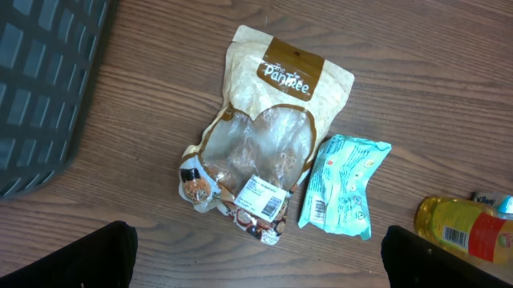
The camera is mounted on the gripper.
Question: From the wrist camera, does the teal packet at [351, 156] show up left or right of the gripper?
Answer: Right.

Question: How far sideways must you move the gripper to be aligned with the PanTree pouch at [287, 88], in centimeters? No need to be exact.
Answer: 3 centimeters right.

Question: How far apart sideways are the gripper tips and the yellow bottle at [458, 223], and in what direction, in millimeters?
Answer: 216 millimeters right.

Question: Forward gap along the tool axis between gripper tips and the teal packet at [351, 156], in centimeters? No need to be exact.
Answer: ~18 centimeters.

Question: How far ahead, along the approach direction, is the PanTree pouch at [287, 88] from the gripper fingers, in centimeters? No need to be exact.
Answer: ~22 centimeters.

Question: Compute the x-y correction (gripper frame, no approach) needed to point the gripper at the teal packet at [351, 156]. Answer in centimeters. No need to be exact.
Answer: 11 centimeters right / 7 centimeters down.

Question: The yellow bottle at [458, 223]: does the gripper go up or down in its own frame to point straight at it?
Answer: Down.

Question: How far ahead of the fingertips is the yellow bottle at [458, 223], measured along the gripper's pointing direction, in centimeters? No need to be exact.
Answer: ~14 centimeters.

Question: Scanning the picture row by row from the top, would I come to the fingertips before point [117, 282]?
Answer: Yes.

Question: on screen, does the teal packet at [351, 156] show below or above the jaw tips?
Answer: Above.

